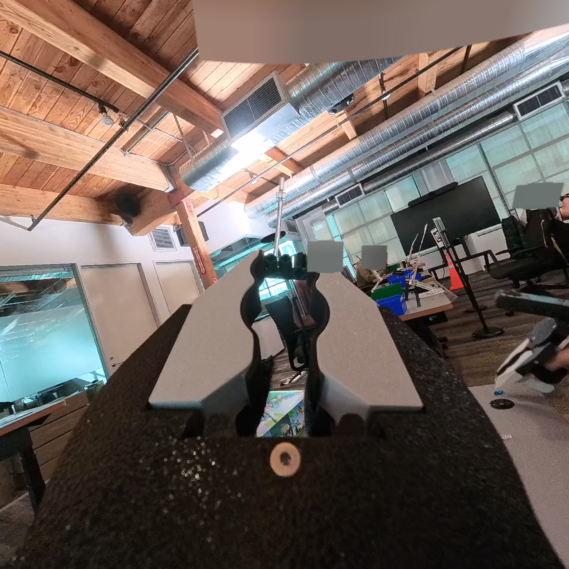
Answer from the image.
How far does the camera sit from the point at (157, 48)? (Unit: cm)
About 225.7 centimeters from the camera.

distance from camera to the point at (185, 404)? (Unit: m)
I'd estimate 0.063 meters.

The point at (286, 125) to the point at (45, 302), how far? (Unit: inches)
Approximately 142.3 inches.

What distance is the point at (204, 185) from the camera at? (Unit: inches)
123.5 inches or so.

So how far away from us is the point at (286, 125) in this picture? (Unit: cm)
252.5 centimeters or so.

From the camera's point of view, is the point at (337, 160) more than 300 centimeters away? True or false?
True

